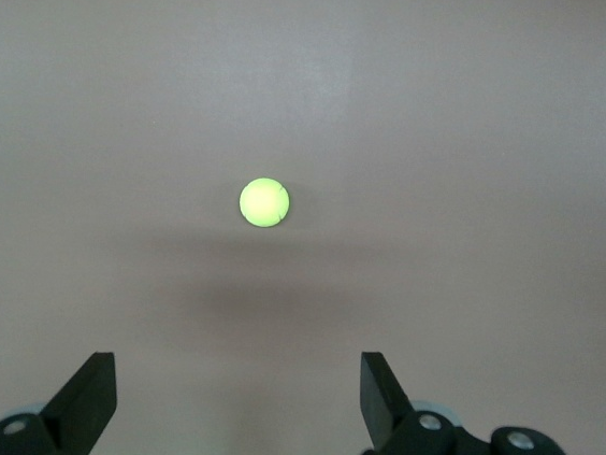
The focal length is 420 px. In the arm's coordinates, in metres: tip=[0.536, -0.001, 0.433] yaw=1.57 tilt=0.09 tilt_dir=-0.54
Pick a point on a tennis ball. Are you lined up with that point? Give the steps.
Tennis ball: pixel (263, 197)
Where the gripper would land: (271, 200)
Gap right in the picture ≈ -0.011 m
Gap up in the picture ≈ 0.003 m
Picture right, in the arm's axes = (cos(yaw), sin(yaw)) = (cos(1.57), sin(1.57)) = (0.001, 1.000)
Picture up, in the arm's axes = (-sin(yaw), cos(yaw)) = (-1.000, 0.001)
Move = gap right * picture right + gap up * picture up = -0.011 * (0.001, 1.000) + 0.003 * (-1.000, 0.001) = (-0.003, -0.011) m
New position = tip + move = (0.536, -0.001) + (-0.003, -0.011) = (0.533, -0.012) m
Length of the move = sqrt((-0.003)^2 + (-0.011)^2) = 0.011 m
Lined up (within 0.02 m)? 0.011 < 0.02, so yes
